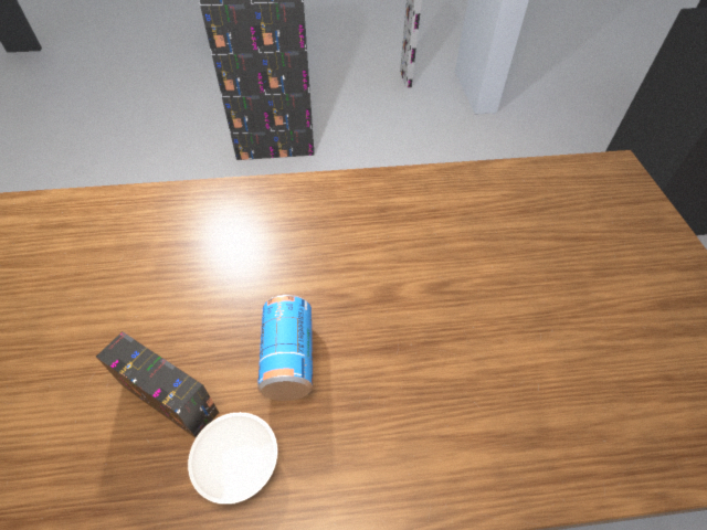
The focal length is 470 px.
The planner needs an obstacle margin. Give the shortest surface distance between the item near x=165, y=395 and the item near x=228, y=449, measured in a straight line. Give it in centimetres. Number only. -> 0.8
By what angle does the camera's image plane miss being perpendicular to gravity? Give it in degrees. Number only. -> 38
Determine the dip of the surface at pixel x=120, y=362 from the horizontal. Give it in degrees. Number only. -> 0
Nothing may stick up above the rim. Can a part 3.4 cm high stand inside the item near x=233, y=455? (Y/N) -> N
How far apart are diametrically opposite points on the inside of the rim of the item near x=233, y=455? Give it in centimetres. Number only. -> 9.1
